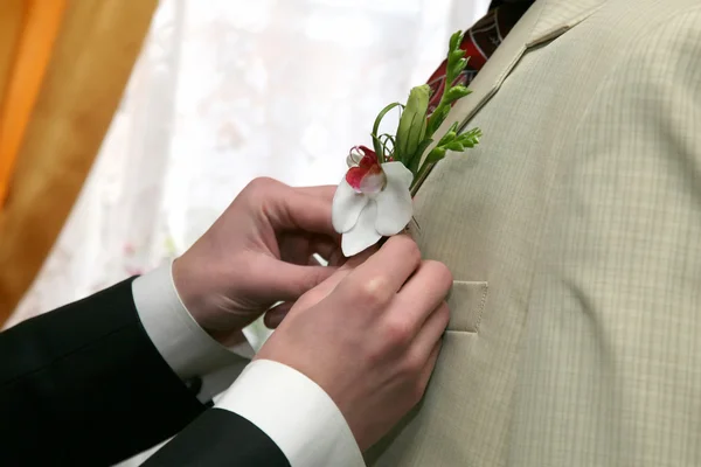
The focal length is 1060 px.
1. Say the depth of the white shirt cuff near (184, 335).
75.6 cm
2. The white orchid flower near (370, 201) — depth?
61.3 cm
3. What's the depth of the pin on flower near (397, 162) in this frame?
59.3 cm
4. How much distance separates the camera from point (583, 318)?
53.4 cm
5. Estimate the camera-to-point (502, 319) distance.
57.2 cm
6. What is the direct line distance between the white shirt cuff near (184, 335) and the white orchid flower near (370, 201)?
21.4 cm
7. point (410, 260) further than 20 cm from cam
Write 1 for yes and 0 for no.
1
